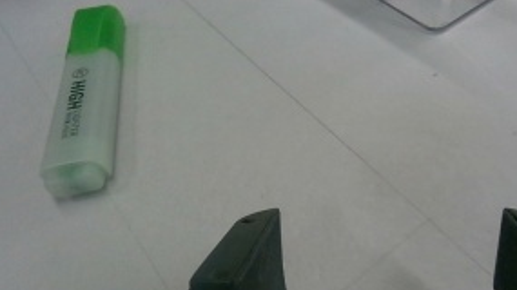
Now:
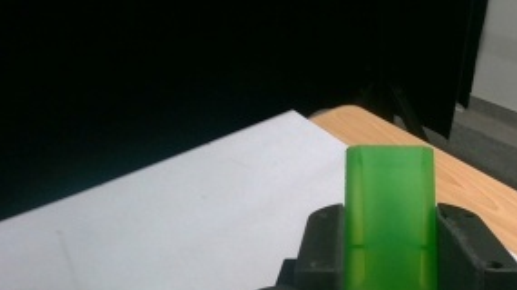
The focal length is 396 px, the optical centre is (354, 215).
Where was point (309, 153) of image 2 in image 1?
out of view
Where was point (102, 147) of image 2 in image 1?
out of view
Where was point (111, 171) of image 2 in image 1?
out of view
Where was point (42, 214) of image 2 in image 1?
out of view
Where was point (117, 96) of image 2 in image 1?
out of view
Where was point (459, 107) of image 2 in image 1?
out of view
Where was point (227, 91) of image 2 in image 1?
out of view
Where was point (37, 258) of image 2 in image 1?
out of view
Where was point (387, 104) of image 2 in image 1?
out of view
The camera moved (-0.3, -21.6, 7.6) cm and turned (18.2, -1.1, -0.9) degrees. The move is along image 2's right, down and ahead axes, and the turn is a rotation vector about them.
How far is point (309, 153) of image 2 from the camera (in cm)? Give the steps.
Match in image 1: out of view, so can't triangulate
Estimated depth ≈ 45.1 cm
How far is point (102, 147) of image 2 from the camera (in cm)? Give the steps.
Match in image 1: out of view, so can't triangulate
Estimated depth ≈ 72.4 cm
